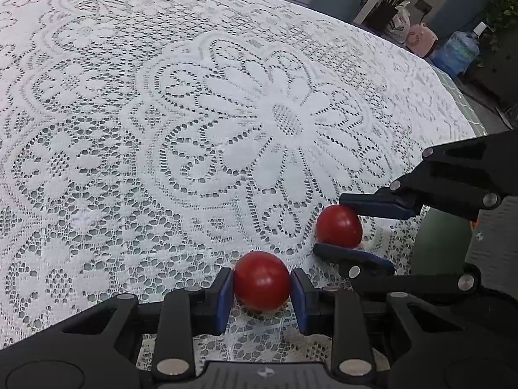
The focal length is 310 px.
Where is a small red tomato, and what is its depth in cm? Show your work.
Position in the image: (262, 282)
Endpoints: (262, 252), (262, 311)
Size in pixels = 311 - 252 = 59 px
Physical size ≈ 3.0 cm
Depth = focal length × physical size / size in pixels = 310 × 3.0 / 59 = 15.8 cm
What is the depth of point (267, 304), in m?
0.14
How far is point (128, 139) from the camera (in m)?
0.19
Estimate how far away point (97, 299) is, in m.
0.14
